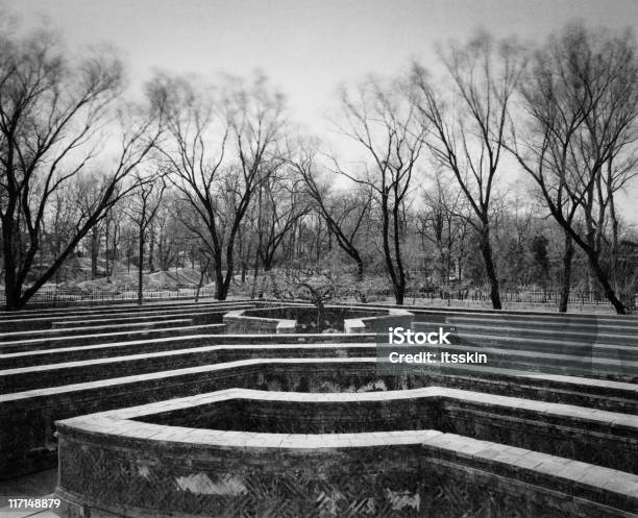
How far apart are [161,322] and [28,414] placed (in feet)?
25.3

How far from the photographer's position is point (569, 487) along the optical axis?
3.49 meters

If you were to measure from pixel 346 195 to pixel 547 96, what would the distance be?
22.8m

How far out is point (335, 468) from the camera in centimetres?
410

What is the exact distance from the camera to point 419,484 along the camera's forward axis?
4.21 meters

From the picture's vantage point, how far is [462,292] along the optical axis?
33969 mm

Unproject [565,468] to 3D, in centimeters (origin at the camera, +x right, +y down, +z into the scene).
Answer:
(210, 179, 369)

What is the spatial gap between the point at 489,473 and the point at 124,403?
5.22 metres

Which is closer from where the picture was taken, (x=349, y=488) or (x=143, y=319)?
(x=349, y=488)

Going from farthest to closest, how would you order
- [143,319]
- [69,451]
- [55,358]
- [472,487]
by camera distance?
[143,319] → [55,358] → [69,451] → [472,487]

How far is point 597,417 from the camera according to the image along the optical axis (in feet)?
17.1

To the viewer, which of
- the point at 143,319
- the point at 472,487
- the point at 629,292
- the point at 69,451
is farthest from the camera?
the point at 629,292

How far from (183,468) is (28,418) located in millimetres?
3005

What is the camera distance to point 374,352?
9.56m

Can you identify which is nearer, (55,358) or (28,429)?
(28,429)

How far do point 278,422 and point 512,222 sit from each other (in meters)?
47.3

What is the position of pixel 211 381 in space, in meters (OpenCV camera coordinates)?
(-1.89, 2.16, 7.59)

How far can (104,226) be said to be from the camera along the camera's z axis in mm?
54531

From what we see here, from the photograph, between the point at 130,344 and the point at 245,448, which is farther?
the point at 130,344

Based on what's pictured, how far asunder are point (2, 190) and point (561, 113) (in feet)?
91.6

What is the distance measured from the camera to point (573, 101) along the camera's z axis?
1984 cm

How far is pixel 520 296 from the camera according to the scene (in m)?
31.1

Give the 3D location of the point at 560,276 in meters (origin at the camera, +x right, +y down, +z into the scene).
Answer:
(19.99, 1.47, 35.78)
